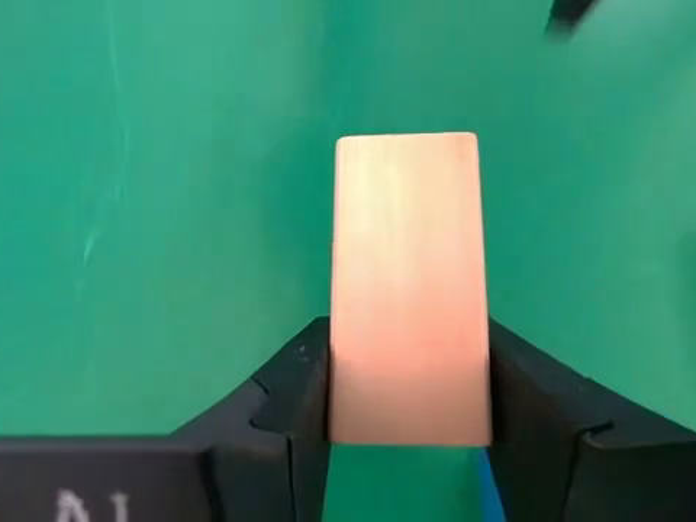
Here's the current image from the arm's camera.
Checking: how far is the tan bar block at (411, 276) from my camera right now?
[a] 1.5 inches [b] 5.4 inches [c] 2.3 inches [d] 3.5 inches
[d]
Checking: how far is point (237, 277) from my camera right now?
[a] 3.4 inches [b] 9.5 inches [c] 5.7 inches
[c]
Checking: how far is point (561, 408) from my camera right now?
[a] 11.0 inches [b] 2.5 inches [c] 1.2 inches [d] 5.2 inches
[b]
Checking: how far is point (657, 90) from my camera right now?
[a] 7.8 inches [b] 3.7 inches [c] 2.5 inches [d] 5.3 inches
[a]
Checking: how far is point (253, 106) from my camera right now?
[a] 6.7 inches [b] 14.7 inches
[a]
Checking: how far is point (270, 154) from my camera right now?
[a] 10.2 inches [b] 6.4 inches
[b]
